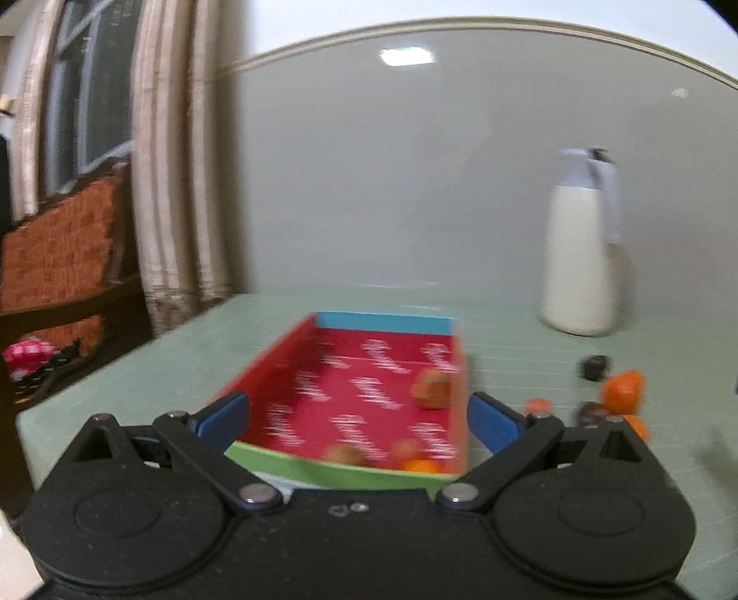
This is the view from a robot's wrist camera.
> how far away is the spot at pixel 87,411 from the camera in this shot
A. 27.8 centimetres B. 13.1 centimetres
A.
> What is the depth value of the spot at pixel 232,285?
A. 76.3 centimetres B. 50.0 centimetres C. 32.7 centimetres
A.
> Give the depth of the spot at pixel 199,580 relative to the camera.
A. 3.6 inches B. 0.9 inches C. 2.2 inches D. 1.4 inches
D.
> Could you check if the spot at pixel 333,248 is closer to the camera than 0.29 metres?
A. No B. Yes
A.
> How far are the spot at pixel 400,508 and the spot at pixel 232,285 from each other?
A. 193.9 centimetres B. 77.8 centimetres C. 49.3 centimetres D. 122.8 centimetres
B.
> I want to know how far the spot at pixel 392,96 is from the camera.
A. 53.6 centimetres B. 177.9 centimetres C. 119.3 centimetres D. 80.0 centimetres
A.
